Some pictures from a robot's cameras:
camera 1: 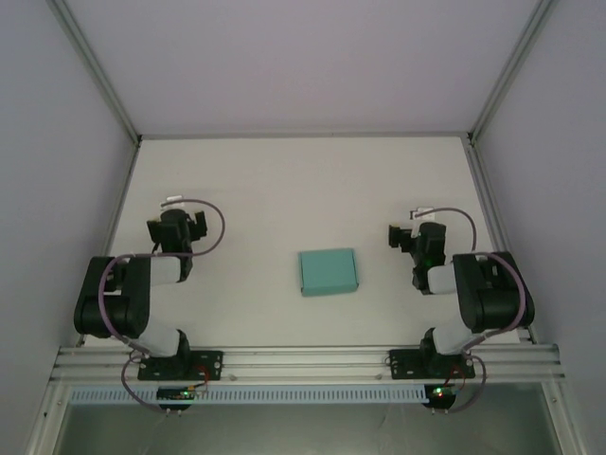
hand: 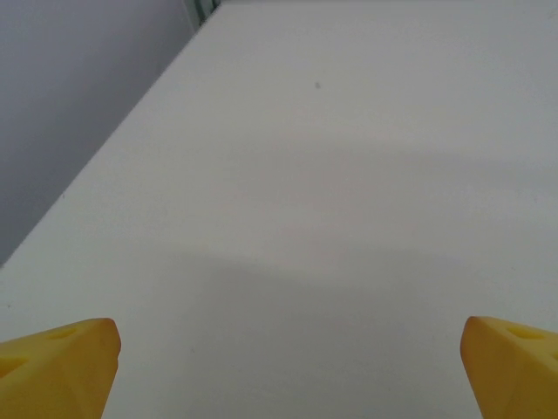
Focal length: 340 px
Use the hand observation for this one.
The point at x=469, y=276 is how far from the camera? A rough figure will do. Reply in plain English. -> Around 17 cm.
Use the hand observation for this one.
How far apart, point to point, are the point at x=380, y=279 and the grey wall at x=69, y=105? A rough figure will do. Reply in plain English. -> Approximately 31 cm.
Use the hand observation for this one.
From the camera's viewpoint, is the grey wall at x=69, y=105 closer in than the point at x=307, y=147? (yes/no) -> no
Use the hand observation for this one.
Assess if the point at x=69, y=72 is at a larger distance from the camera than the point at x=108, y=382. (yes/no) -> yes
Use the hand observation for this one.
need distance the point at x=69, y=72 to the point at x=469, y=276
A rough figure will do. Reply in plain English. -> About 35 cm, straight-line.
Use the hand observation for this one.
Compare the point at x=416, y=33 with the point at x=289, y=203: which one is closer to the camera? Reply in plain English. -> Going with the point at x=289, y=203.
